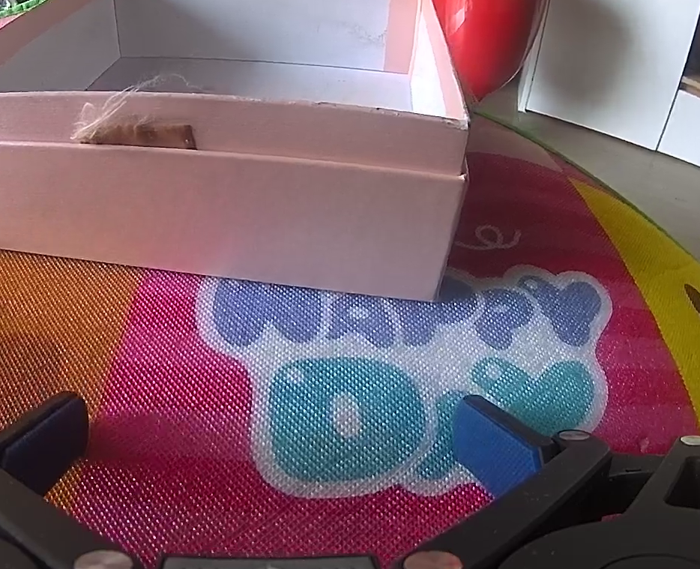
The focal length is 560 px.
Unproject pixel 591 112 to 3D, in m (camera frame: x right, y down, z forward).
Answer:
(0.721, -0.490, 1.478)

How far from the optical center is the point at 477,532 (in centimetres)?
6.5

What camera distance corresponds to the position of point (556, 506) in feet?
0.231

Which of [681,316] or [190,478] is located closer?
[190,478]

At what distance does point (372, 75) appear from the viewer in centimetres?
32.4

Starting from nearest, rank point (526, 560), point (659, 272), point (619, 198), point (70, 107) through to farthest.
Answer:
point (526, 560)
point (70, 107)
point (659, 272)
point (619, 198)

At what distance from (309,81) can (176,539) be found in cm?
26.2

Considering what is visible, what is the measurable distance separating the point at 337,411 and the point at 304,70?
23.3cm

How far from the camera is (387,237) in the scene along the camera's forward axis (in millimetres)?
175

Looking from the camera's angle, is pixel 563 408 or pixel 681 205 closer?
pixel 563 408

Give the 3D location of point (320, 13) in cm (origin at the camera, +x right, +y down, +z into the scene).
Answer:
(-1.4, -16.0, 30.4)

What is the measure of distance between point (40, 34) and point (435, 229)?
217 mm

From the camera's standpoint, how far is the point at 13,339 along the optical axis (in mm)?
162

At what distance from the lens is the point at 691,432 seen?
163 millimetres

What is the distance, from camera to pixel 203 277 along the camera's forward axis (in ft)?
0.633

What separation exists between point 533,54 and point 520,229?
4.680ft

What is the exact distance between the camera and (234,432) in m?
0.151

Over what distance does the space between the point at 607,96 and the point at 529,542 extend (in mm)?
1650

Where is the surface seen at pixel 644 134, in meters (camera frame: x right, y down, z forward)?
(0.894, -0.431, 1.463)

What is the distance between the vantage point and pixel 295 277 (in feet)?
0.624

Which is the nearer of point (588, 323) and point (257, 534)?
point (257, 534)

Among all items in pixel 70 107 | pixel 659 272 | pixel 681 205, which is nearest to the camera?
pixel 70 107

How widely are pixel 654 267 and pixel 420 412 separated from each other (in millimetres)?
149
